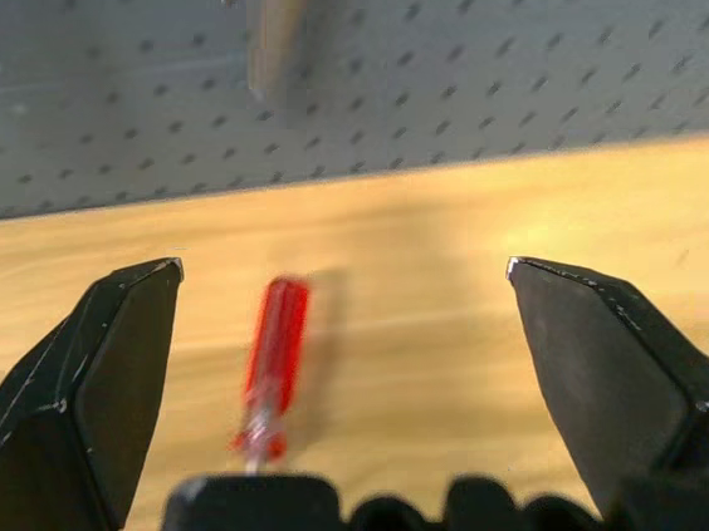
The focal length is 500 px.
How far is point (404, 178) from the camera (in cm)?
28.8
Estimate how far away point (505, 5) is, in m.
0.22
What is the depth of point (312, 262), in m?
0.25
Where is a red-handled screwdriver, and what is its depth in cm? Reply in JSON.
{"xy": [270, 368], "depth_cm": 21.2}
